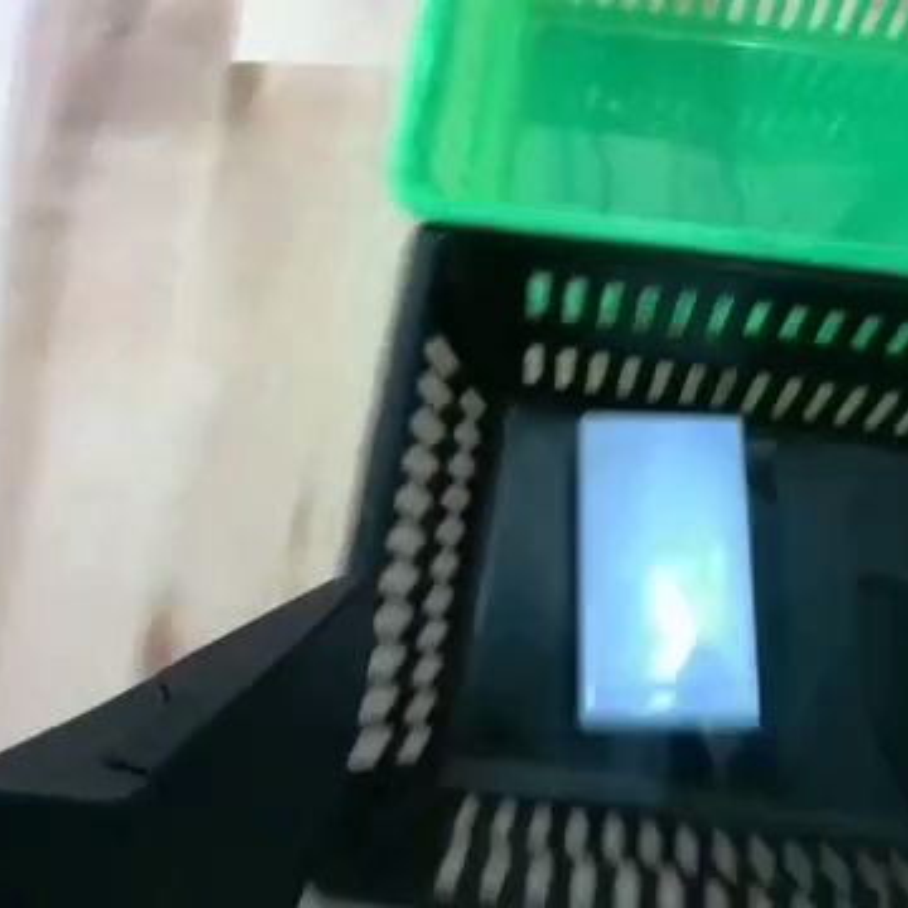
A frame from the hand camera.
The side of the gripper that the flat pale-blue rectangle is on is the right.
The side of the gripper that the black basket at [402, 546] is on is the left.
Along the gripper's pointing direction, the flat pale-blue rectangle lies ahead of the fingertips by 2 inches.
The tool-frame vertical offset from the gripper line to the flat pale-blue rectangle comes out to 1 inch down.
